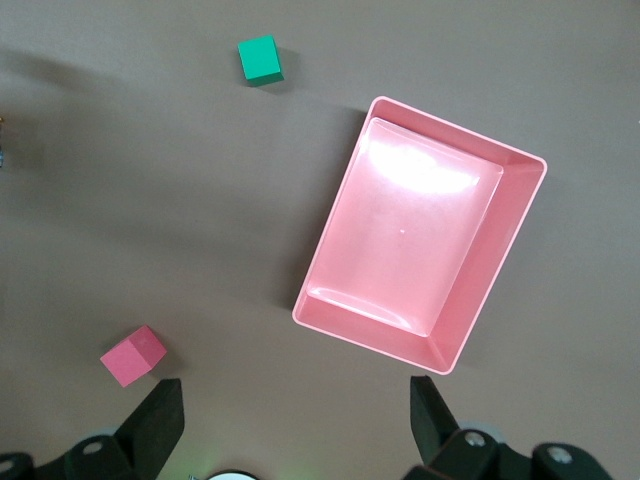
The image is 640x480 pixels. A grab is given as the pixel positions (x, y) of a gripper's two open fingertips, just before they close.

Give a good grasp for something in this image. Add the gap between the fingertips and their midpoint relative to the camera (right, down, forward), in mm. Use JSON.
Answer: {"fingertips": [[111, 340], [161, 362]], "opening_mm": 87, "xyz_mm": [-297, 176, 615]}

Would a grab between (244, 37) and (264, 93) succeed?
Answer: Yes

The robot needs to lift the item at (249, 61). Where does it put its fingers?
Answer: [[239, 68], [287, 57]]

